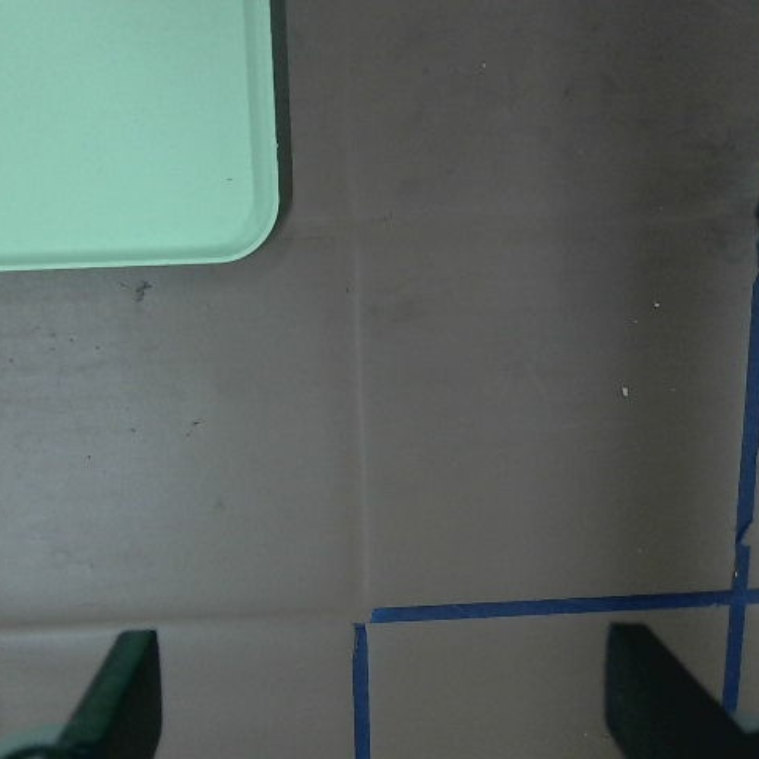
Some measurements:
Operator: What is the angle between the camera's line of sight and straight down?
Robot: 13°.
